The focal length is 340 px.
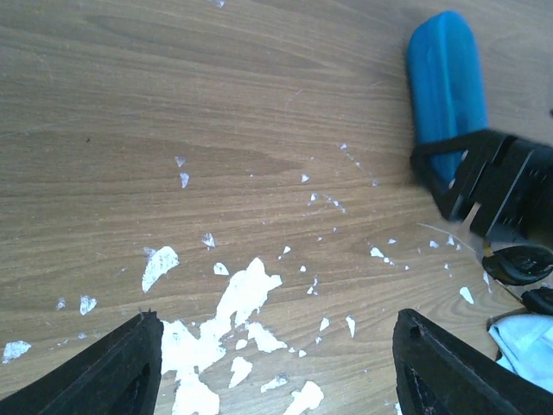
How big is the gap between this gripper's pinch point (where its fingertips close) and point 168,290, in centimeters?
11.4

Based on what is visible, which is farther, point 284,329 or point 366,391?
point 366,391

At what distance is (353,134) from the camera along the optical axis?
0.266 meters

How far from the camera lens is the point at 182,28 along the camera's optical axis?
21.0 centimetres

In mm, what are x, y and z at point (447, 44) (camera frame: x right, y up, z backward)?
(144, 139, -280)

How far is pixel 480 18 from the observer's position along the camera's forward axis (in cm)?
37.0

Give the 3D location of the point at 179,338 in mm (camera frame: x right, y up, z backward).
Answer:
(-54, -72, -190)

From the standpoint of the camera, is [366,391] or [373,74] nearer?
[366,391]

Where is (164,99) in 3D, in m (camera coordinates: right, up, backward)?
(-0.066, 0.066, -0.201)

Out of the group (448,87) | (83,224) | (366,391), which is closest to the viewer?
(83,224)

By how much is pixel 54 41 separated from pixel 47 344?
15.5 cm

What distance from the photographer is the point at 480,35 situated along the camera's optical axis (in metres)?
0.366

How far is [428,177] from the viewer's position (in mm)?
269

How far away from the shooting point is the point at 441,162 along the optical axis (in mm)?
271

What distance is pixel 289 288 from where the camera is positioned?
0.741 ft

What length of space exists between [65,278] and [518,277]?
1.191 ft

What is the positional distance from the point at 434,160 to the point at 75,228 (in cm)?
25.9

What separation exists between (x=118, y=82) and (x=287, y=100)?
11.0 centimetres

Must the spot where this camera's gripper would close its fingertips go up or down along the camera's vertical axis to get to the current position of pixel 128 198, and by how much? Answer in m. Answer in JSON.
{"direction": "up", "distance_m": 0.041}

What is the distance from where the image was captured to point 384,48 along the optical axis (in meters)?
0.293

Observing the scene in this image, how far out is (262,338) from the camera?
213 millimetres

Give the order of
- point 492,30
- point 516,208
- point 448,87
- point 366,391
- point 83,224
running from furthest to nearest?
point 492,30, point 448,87, point 366,391, point 516,208, point 83,224

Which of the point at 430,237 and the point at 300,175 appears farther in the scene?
the point at 430,237

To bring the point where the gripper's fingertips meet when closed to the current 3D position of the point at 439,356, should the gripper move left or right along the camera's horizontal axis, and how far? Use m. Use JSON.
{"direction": "right", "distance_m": 0.033}

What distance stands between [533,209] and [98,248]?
25.5 centimetres

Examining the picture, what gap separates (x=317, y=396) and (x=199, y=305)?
0.344 feet

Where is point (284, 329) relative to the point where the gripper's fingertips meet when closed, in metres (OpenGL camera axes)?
(0.005, -0.043, -0.126)
